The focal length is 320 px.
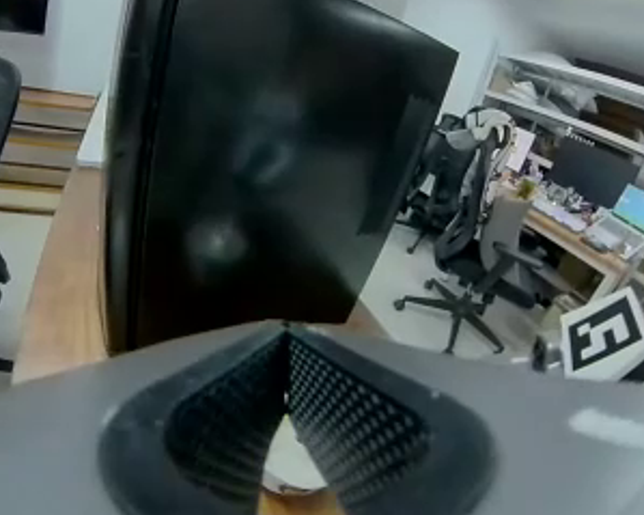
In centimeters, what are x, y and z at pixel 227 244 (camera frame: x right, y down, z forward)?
(-10.1, -1.2, 34.3)

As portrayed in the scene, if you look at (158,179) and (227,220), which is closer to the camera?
(158,179)

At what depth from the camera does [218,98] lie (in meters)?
0.237

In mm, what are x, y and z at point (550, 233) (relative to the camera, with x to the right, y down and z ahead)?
(1370, -76, 1813)

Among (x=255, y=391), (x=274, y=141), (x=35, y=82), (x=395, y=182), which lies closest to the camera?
(x=255, y=391)

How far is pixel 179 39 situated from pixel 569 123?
3.493 meters

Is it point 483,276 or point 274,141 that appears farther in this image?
point 483,276

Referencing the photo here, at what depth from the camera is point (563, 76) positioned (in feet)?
8.530

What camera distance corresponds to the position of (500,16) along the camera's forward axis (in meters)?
2.427

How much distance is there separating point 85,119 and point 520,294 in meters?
2.373

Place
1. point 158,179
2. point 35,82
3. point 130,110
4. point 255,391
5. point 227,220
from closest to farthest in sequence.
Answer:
1. point 255,391
2. point 130,110
3. point 158,179
4. point 227,220
5. point 35,82

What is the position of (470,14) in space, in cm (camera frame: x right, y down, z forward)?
(137.5, -198.4, 220.3)

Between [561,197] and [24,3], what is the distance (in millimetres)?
3373

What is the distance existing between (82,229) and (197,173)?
441 mm

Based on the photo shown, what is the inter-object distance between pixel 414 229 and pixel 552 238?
1238mm

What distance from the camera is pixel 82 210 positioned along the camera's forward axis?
0.579 meters

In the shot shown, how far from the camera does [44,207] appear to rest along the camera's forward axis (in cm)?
137.2

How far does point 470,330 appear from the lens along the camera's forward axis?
6.468 ft

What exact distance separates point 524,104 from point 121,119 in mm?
3480

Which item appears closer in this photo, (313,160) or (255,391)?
(255,391)

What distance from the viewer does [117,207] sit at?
25.9 cm

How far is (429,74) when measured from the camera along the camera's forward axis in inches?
13.32

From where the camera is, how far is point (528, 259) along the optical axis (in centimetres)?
142.7
